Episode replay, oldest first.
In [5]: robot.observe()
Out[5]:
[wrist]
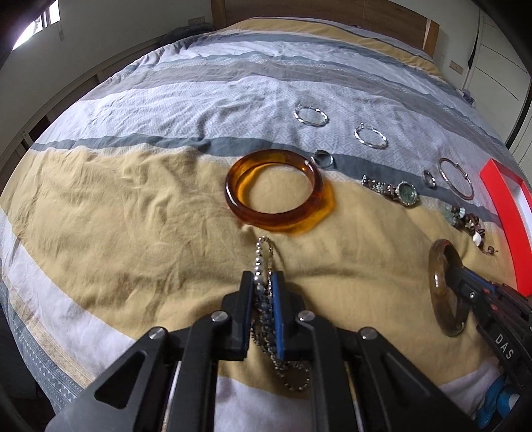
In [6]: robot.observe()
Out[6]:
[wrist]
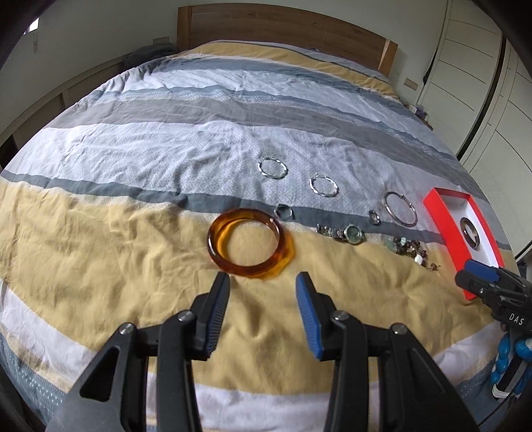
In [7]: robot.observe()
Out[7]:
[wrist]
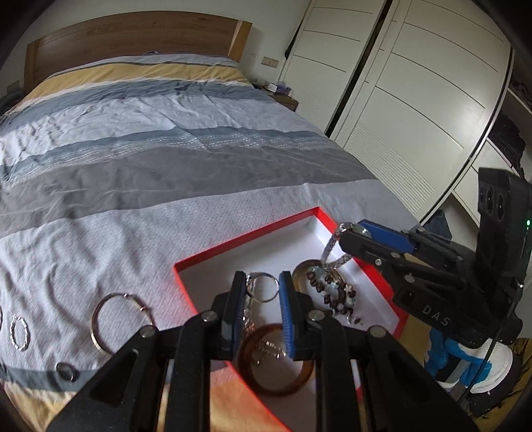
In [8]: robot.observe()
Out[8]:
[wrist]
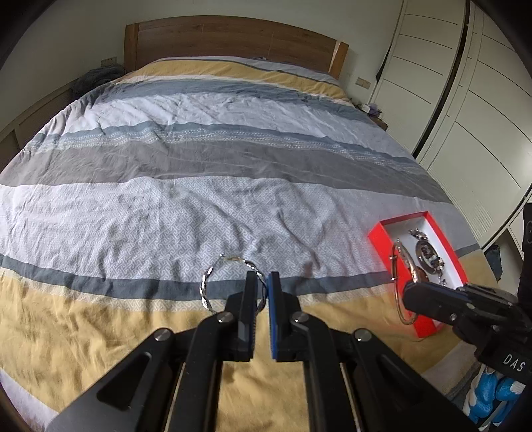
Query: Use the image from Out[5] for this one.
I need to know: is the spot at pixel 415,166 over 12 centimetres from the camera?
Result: yep
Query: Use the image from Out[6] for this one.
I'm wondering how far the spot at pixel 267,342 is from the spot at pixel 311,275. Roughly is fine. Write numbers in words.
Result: seven centimetres
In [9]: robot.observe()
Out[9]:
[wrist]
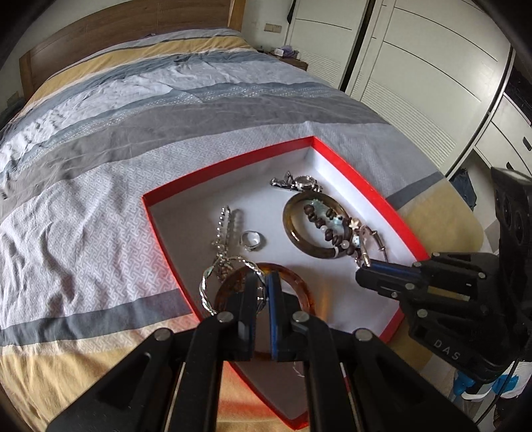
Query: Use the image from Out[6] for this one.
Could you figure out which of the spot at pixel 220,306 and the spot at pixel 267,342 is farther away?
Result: the spot at pixel 267,342
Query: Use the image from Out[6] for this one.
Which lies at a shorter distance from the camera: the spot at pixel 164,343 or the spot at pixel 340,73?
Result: the spot at pixel 164,343
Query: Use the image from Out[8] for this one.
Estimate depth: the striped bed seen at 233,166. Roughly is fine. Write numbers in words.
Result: thirty-six centimetres
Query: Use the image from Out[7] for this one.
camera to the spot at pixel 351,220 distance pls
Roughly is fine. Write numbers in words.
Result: thirty-five centimetres
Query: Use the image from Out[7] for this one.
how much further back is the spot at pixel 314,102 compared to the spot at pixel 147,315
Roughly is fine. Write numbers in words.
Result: one hundred twenty-four centimetres
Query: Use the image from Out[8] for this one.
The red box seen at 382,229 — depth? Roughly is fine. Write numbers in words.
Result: twenty-eight centimetres
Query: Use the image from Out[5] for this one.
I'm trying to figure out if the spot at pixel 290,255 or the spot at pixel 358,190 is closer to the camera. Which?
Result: the spot at pixel 290,255
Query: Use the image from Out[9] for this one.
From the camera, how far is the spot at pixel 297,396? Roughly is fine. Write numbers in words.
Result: eleven centimetres
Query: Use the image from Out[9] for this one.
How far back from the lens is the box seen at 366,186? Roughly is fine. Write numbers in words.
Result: twenty centimetres
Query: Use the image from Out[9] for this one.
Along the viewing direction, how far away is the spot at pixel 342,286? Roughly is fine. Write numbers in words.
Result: seventeen centimetres
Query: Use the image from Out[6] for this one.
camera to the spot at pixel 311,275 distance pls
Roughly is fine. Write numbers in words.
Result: eighteen centimetres
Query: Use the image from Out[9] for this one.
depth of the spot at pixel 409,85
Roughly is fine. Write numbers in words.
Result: seventy-two centimetres
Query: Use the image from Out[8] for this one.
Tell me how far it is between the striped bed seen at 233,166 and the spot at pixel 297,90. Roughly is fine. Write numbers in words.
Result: one hundred three centimetres
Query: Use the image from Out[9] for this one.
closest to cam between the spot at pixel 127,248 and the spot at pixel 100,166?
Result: the spot at pixel 127,248
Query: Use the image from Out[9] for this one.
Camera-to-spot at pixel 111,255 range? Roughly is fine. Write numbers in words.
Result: fifteen centimetres
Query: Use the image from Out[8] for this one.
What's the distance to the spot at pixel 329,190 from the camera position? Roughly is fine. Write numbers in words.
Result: thirty-seven centimetres
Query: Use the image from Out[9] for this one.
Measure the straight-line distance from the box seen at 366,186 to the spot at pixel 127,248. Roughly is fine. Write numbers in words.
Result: twenty-five centimetres
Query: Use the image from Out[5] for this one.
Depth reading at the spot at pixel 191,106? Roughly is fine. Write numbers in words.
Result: twenty-three centimetres
